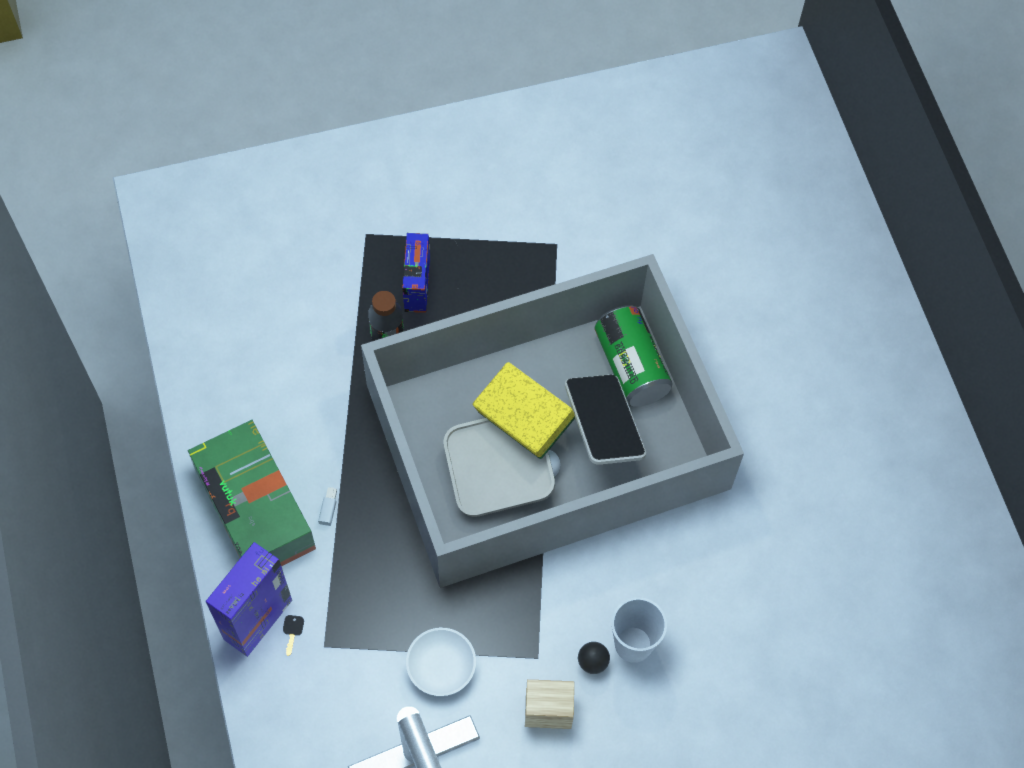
[request] What length does the sponge at pixel (524, 410) have? (in metres) Return JSON.
[reply] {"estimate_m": 0.12}
[request] The sponge at pixel (524, 410) — how wide is it in reality? (in metres) Return JSON.
[reply] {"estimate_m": 0.07}
[request] Grasp planning: width of the block at pixel (549, 704)? (in metres) Return JSON.
[reply] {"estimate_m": 0.06}
[request] What's the distance to the cup from the camera position? (in metres) Return JSON.
[reply] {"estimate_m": 2.12}
